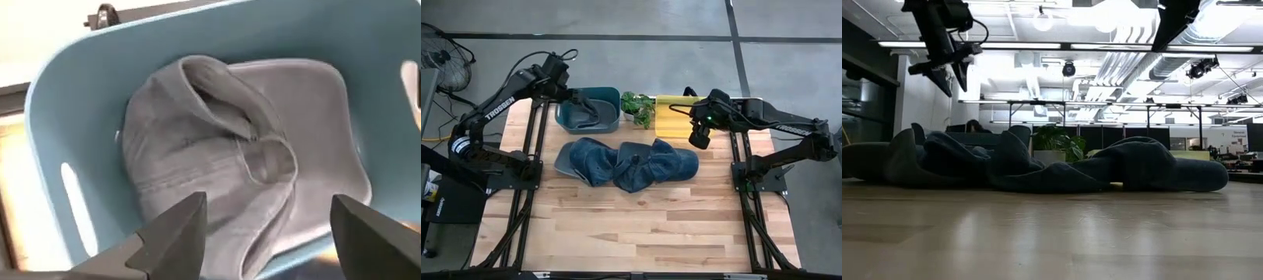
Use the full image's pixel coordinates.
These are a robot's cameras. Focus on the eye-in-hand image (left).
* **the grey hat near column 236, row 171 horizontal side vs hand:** left
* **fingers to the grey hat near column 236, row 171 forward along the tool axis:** 0.163 m
